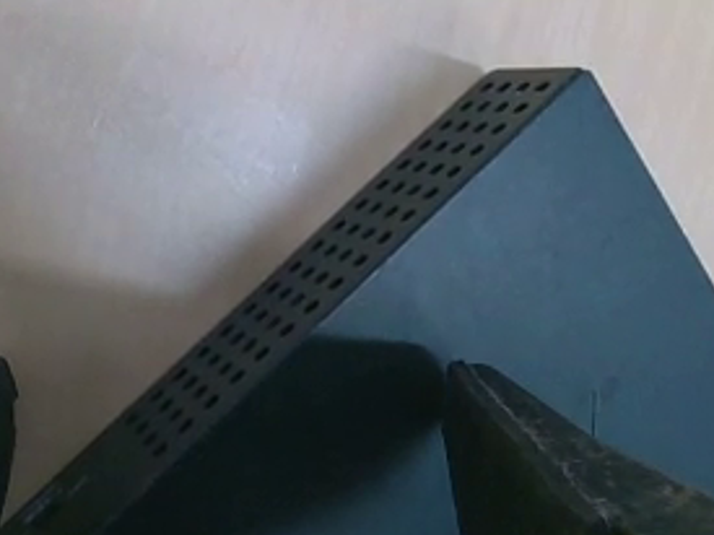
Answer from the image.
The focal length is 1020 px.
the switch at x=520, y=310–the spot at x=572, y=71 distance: 3.7 centimetres
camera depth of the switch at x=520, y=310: 15.5 centimetres
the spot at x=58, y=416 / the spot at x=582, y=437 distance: 8.2 centimetres
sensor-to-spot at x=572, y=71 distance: 15.5 centimetres
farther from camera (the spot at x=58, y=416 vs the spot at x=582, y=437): the spot at x=58, y=416
